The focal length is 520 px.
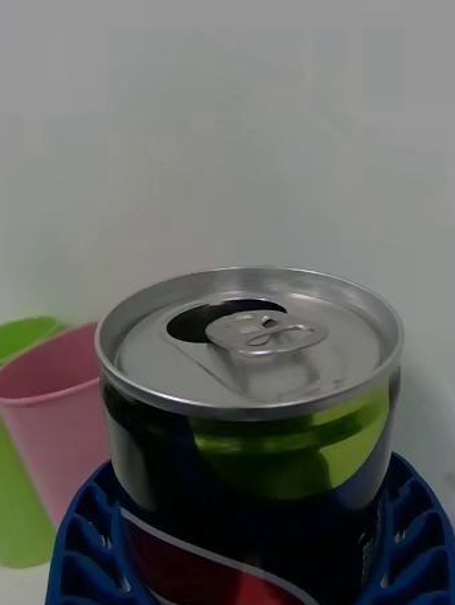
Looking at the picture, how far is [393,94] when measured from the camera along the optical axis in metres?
0.338

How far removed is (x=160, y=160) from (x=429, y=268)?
0.798 ft

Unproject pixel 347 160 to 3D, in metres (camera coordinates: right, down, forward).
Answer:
(0.087, -0.103, 0.370)

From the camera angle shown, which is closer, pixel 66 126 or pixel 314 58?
pixel 314 58

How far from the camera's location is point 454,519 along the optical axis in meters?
0.438

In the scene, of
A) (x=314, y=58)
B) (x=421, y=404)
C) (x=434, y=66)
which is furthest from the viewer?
(x=421, y=404)

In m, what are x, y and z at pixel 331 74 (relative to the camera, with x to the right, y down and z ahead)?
(0.072, -0.159, 0.354)

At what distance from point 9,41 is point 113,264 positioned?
236mm

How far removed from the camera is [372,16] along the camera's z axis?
12.90 inches

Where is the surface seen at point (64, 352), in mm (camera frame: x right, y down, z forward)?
(-162, 49, 527)

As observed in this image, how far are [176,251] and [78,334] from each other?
13.8 cm

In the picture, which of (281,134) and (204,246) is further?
(204,246)

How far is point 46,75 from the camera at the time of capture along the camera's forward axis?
0.488 metres

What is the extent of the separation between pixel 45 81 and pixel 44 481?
360 mm

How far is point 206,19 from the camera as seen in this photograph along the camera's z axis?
1.270 feet

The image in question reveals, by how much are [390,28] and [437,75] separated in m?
0.044

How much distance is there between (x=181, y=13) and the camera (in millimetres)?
396

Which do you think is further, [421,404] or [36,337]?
[36,337]

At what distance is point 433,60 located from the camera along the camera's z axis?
1.046 feet

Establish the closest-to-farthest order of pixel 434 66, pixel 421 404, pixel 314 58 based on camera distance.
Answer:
pixel 434 66 < pixel 314 58 < pixel 421 404

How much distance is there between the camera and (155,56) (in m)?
0.421

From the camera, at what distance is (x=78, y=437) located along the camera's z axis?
39.4 centimetres

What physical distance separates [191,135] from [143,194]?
7.9 centimetres
